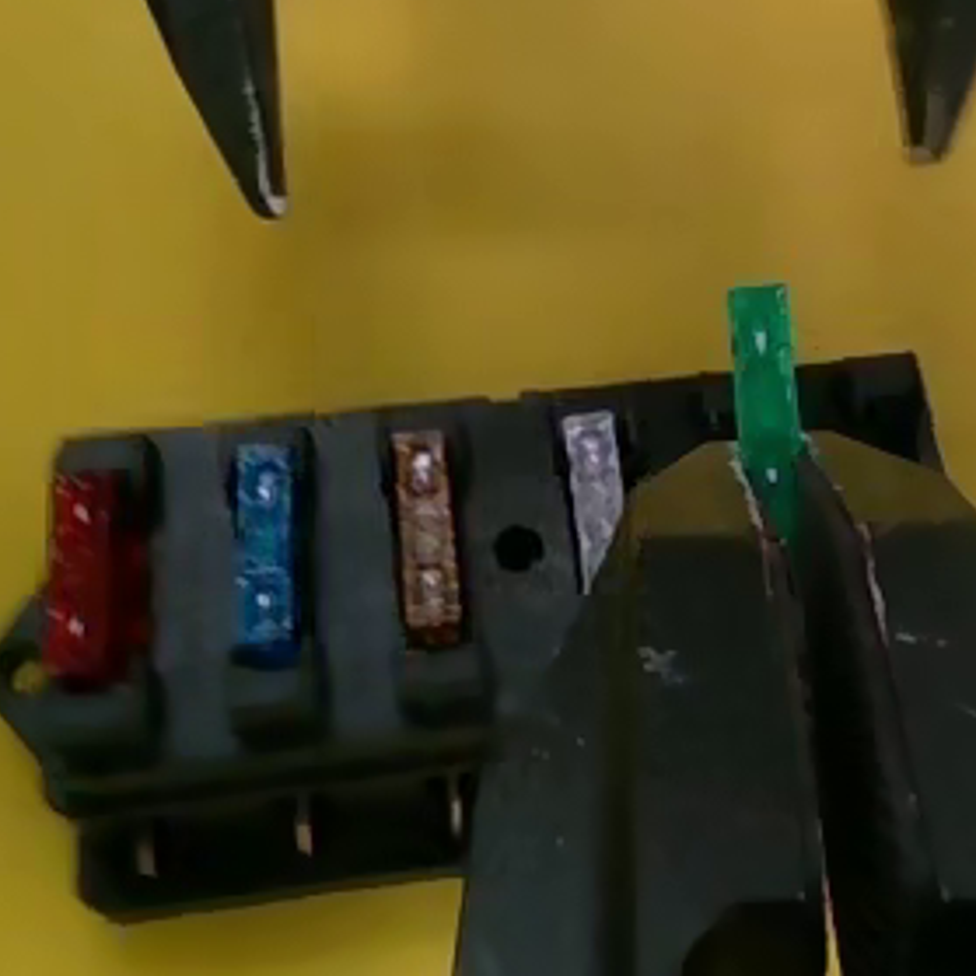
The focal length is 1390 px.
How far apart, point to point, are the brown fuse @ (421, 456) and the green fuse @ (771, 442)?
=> I get 4.1 cm.
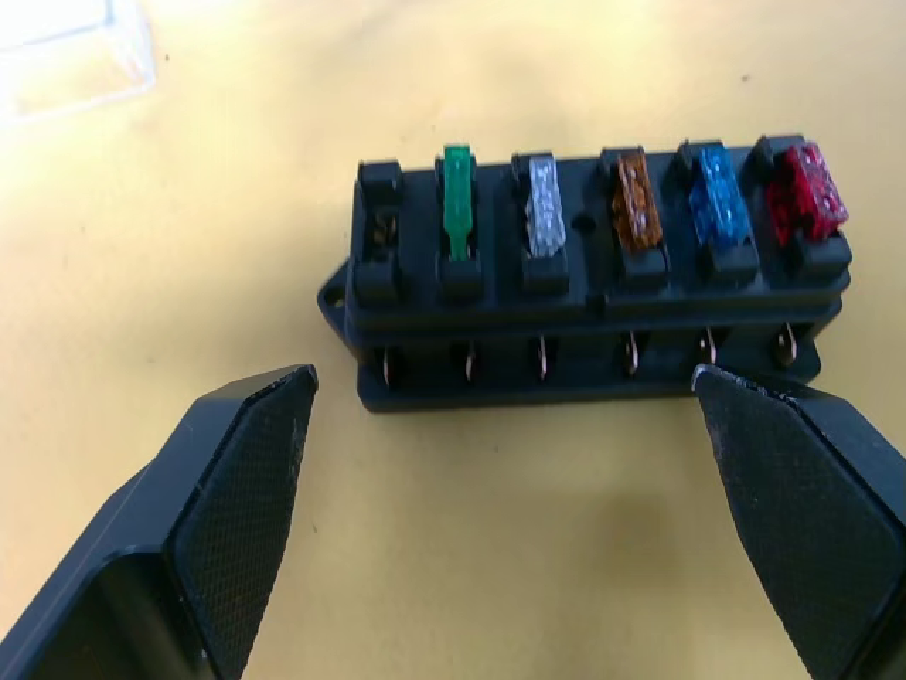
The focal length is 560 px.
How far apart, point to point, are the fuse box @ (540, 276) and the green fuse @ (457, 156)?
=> I get 2.9 cm.
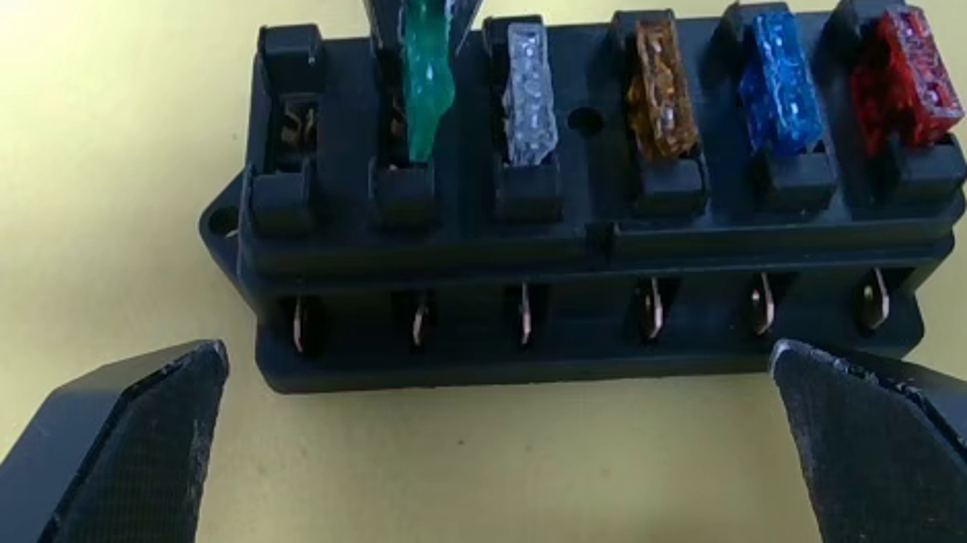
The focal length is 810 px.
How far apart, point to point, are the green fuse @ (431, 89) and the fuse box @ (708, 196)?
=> I get 3.8 cm.
